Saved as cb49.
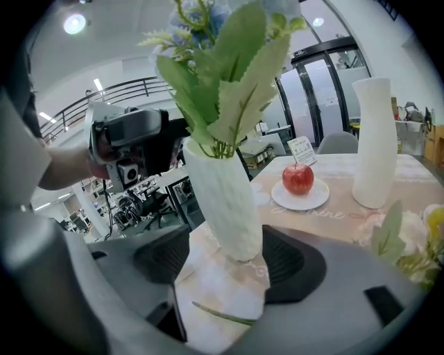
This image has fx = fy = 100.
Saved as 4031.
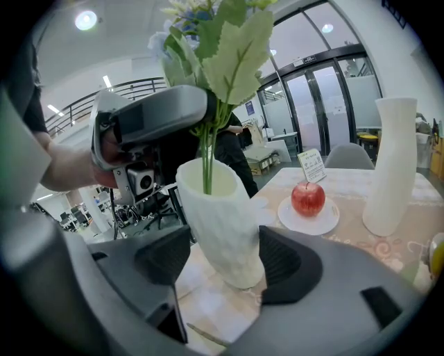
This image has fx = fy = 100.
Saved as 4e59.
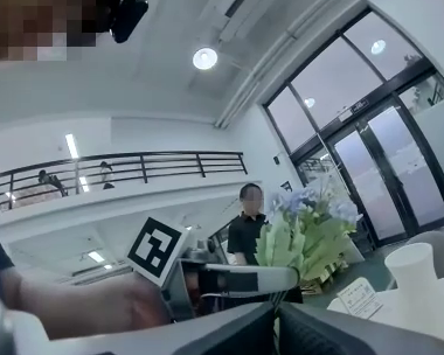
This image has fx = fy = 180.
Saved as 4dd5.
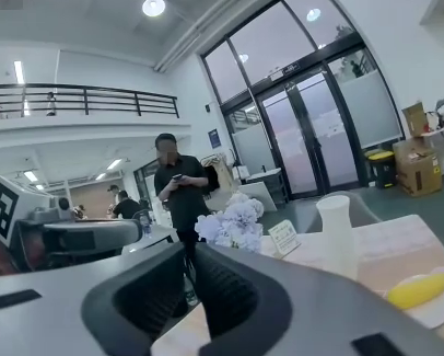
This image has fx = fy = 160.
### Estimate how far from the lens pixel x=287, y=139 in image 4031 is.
2.78 m

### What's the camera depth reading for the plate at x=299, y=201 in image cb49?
0.21 m

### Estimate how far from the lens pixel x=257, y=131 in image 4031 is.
3.10 m

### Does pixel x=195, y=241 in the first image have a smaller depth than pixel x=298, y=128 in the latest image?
yes

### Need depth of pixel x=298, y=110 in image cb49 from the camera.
2.34 m

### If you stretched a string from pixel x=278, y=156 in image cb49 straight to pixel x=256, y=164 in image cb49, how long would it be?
0.96 m

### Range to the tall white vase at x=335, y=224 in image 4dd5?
0.37 m

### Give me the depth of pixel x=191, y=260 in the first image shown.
0.18 m

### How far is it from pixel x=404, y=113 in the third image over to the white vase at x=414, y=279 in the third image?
3.60 m

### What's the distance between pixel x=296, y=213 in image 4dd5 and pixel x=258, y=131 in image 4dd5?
2.02 m

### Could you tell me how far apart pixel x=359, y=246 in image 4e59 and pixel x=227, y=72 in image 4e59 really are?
5.74 m

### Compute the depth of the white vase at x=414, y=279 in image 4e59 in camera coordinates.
0.12 m

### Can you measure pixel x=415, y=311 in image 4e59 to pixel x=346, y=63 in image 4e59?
4.48 m

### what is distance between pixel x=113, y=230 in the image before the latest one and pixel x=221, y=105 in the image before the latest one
4.70 m

